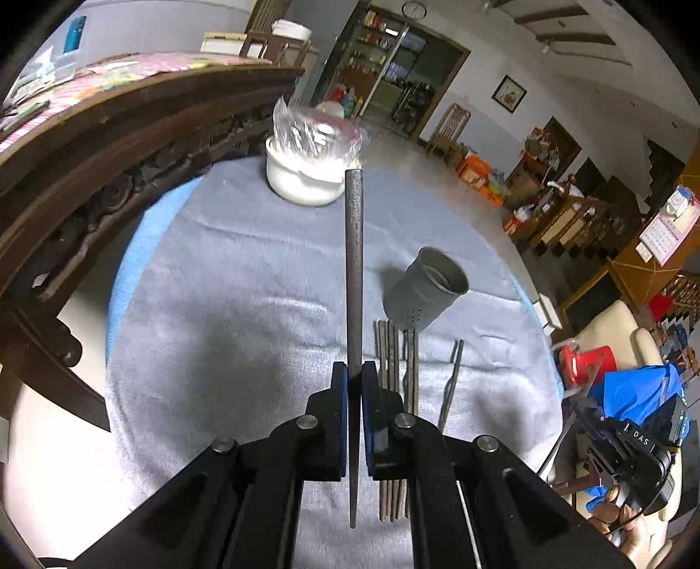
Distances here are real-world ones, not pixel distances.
**Can you measure the spot at column 155, row 166 to the spot at column 449, row 101?**
Around 4.59m.

**Which is more close to camera, the spot at column 335, row 93 or the spot at column 293, row 263?**
The spot at column 293, row 263.

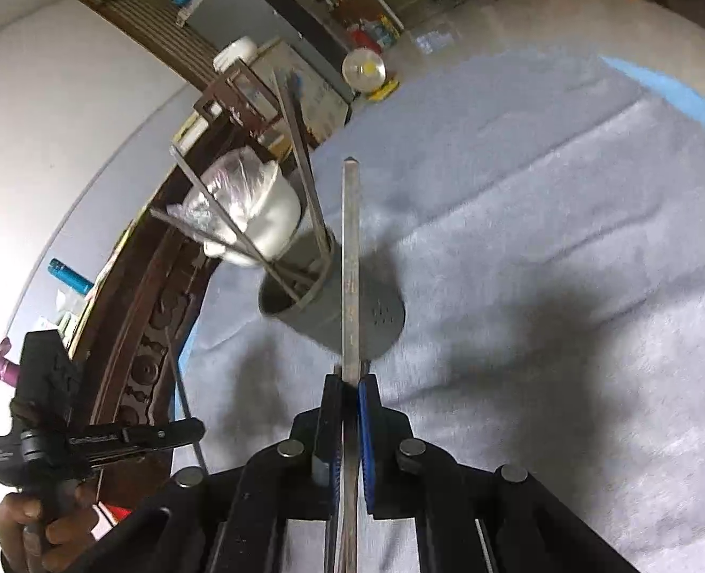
**Can you measure the spot at column 380, row 339 to the spot at column 248, row 50?**
Around 2.27m.

**Which is more close to camera, the spot at column 150, row 293 or the spot at column 469, row 145?**
The spot at column 469, row 145.

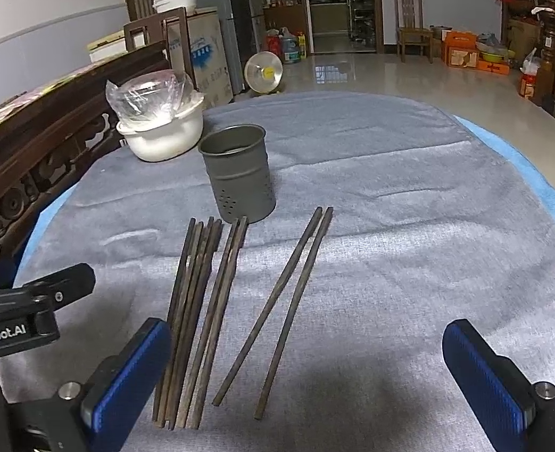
**Can you measure the spot at column 164, row 295 to the spot at column 374, row 294?**
Around 0.21m.

**Which is more close to camera, the spot at column 291, row 272 or the spot at column 458, row 50?**
The spot at column 291, row 272.

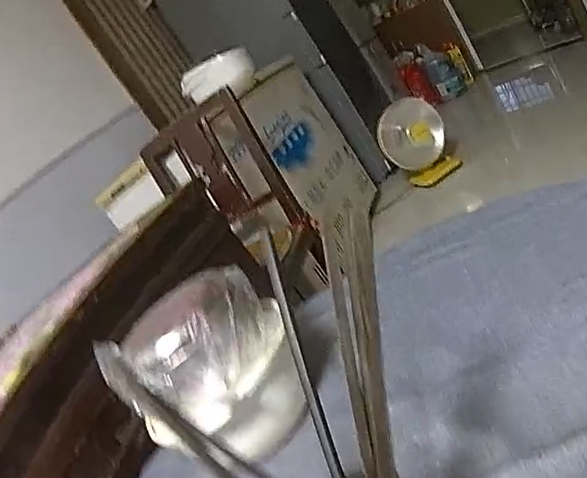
**Can you measure the spot at column 150, row 88 to the spot at column 231, row 104?**
Around 1.22m.

**Which is more close to camera, the spot at column 409, row 477 or the spot at column 161, row 473?**
The spot at column 409, row 477.

